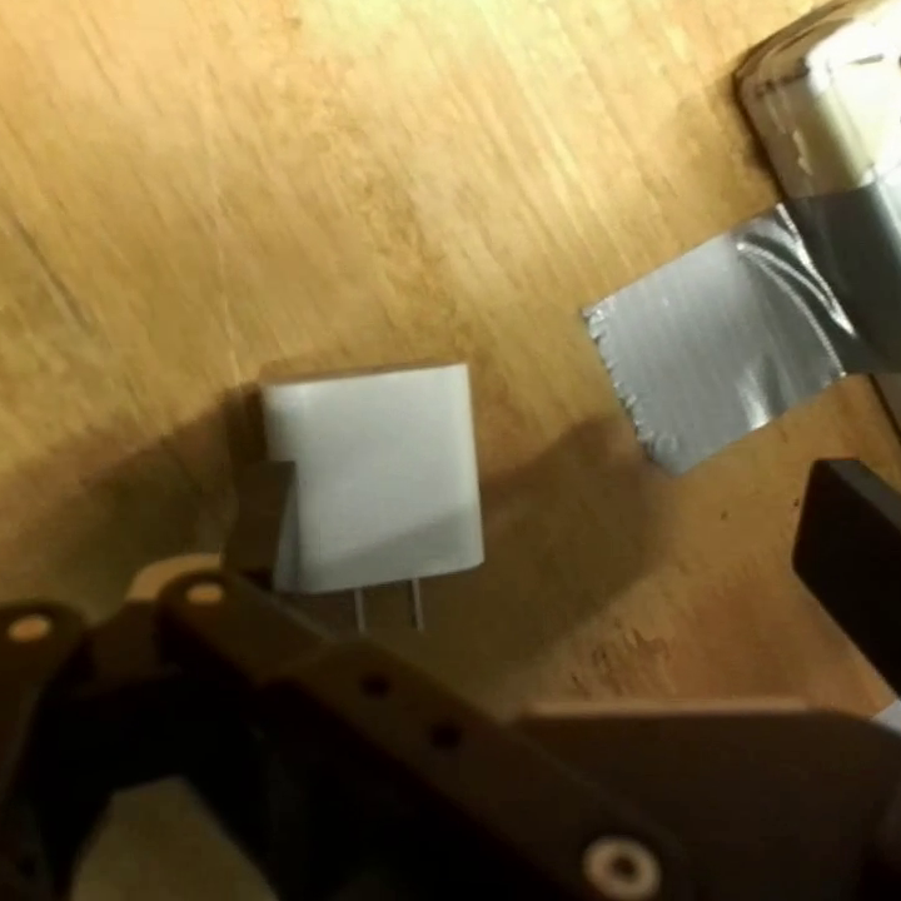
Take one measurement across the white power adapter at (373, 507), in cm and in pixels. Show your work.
Real size ≈ 4.4 cm
Edges: (363, 373), (380, 584)
Size in the image = √((380 - 363)² + (584 - 373)²) = 212 px
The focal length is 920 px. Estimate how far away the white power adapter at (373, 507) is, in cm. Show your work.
Distance = focal length · real size / size in the image = 920 · 4.4 / 212 = 19.1 cm
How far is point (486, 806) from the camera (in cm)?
7.2
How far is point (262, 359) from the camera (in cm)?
20.1
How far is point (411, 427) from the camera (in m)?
0.185
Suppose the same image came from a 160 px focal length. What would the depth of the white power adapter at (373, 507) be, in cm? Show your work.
Distance = focal length · real size / size in the image = 160 · 4.4 / 212 = 3.3 cm
